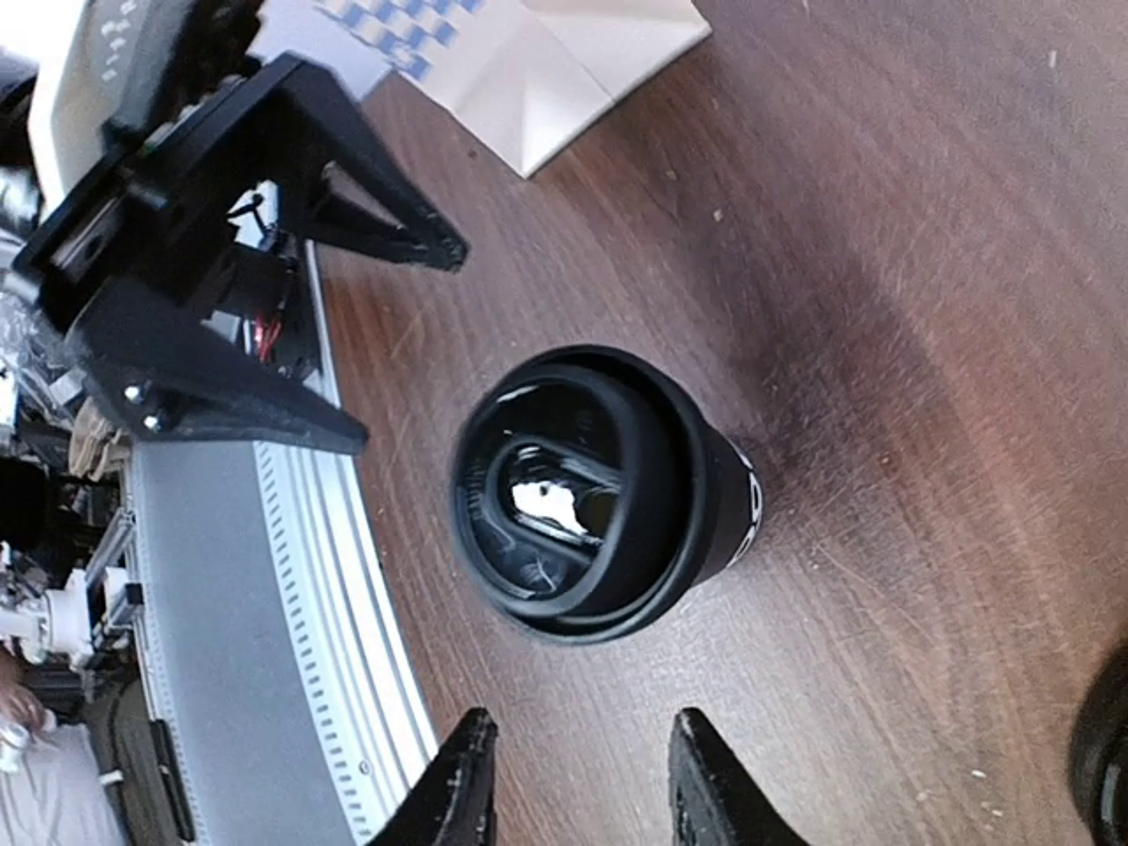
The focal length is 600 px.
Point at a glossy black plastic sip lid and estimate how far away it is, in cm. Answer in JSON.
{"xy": [601, 497], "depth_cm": 15.0}
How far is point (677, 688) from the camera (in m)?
0.253
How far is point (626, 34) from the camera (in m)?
0.293
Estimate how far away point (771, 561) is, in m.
0.242
